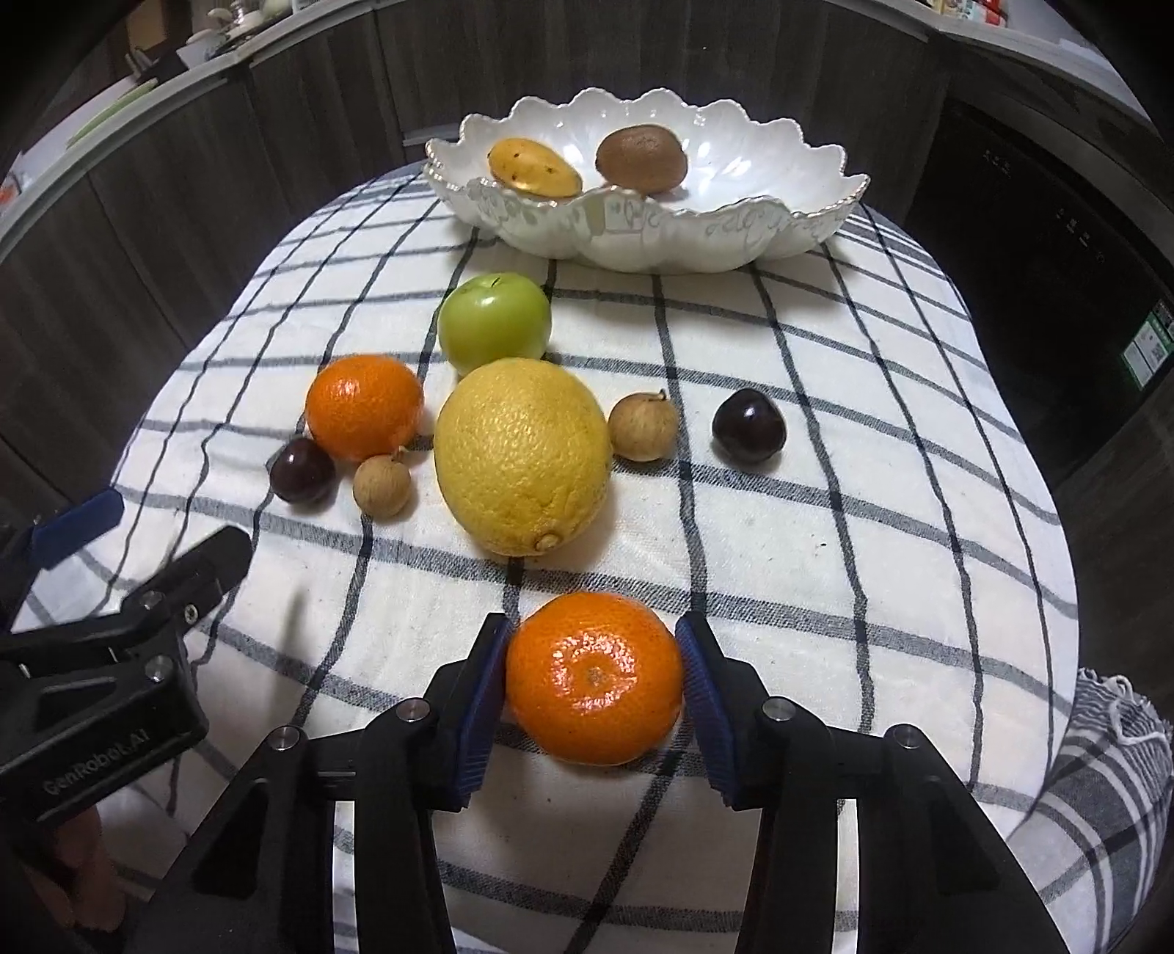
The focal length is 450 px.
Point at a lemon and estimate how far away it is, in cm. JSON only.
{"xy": [523, 448], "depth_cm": 11.3}
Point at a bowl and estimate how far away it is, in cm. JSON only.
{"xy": [752, 160], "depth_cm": 27.0}
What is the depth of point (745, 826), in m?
0.11
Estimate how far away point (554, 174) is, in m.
0.25
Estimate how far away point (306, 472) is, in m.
0.15
